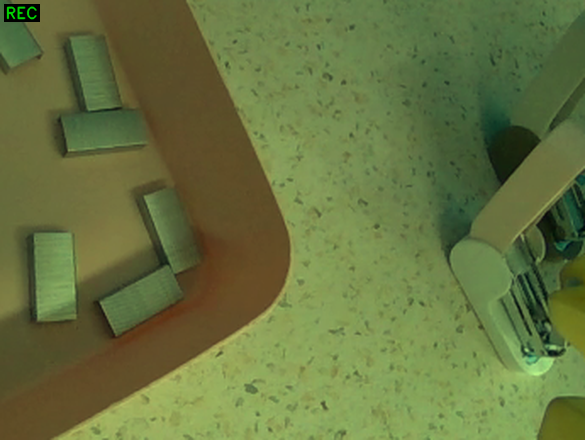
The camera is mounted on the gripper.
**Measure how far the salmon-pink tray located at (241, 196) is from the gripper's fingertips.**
10.8 cm.

